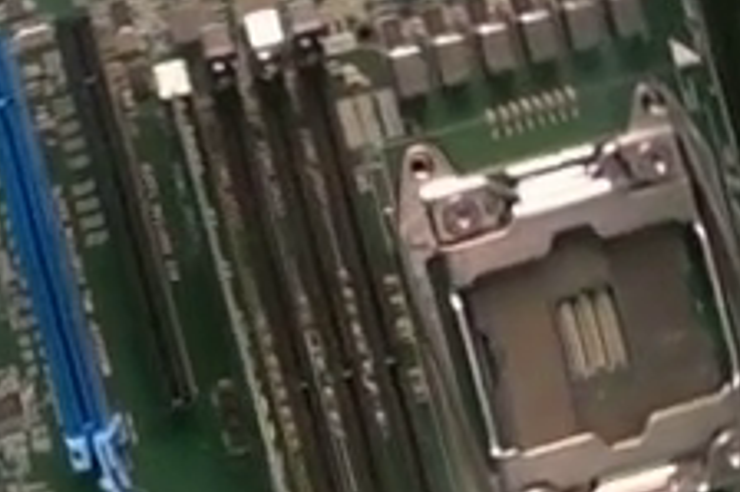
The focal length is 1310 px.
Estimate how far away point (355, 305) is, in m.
0.301
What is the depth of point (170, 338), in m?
0.292
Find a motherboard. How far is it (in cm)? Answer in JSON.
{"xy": [77, 219], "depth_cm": 30.0}
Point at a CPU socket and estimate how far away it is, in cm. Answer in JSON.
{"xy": [596, 374], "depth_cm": 30.2}
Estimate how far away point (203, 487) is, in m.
0.300
